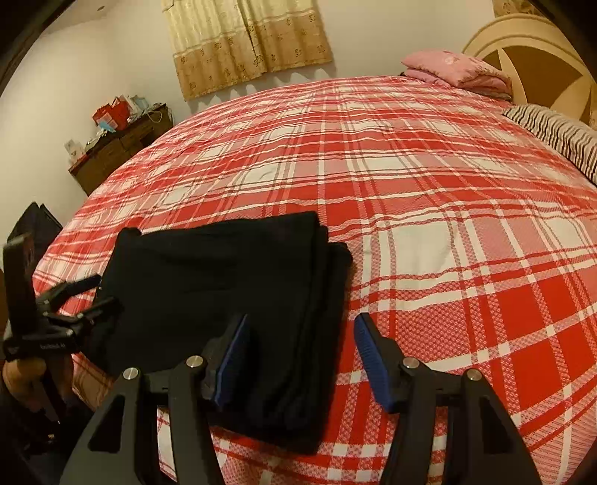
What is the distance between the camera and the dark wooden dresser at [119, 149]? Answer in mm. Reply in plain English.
The range from the camera to the dark wooden dresser at [119, 149] is 1339 mm.
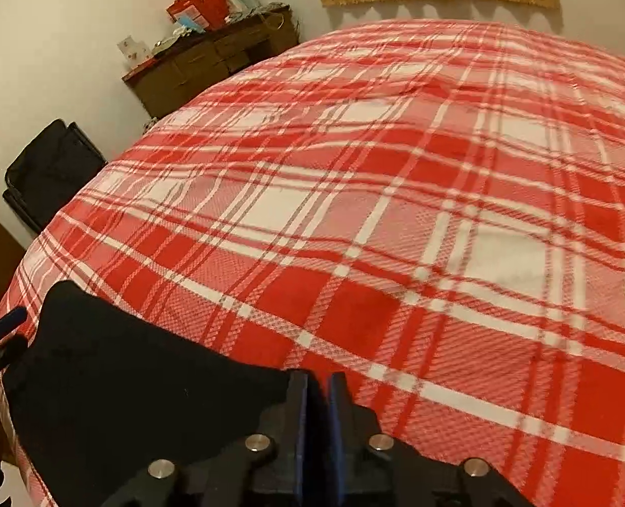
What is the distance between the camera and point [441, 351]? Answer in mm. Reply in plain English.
The range from the camera to point [441, 351] is 115 mm.
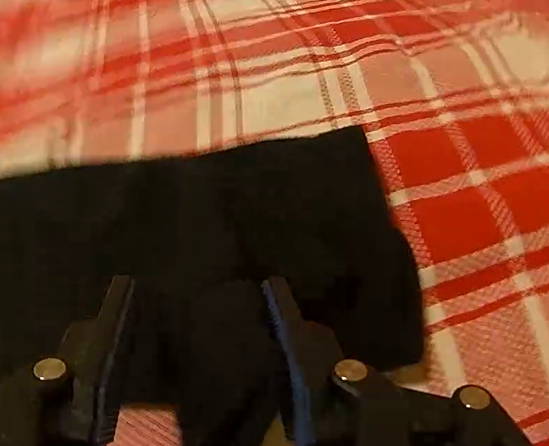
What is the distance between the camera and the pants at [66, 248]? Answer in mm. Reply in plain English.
The range from the camera to the pants at [66, 248] is 177 mm.
